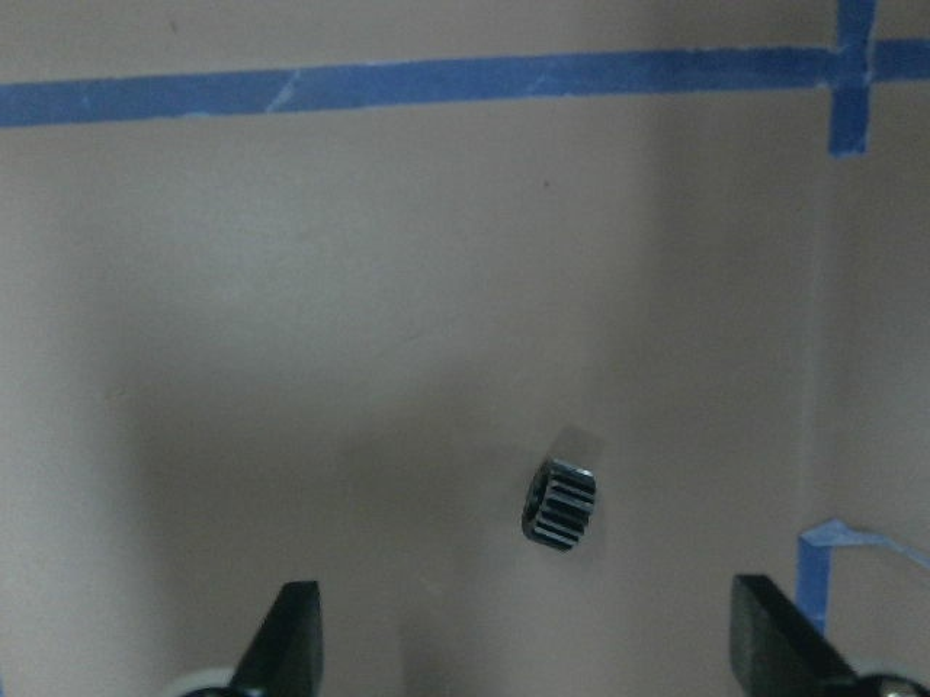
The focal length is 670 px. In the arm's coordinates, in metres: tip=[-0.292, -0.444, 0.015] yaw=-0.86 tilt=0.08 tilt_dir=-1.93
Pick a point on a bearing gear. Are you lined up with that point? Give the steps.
Bearing gear: pixel (561, 503)
Spot straight below the gripper: (509, 533)
Gap right in the image ≈ 0.014 m
Gap up in the image ≈ 0.013 m
Image right, in the arm's axes = (cos(yaw), sin(yaw)) = (cos(-0.86), sin(-0.86)) = (0.652, -0.758)
Image up, in the arm's axes = (-sin(yaw), cos(yaw)) = (0.758, 0.652)
Move = gap right × image right + gap up × image up = 0.014 × (0.652, -0.758) + 0.013 × (0.758, 0.652) = (0.019, -0.002) m
New position = tip + move = (-0.292, -0.444) + (0.019, -0.002) = (-0.273, -0.446) m
Length of the move = √(0.019² + (-0.002)²) = 0.019 m
Lined up (within 0.02 m)? 0.019 < 0.02, so yes
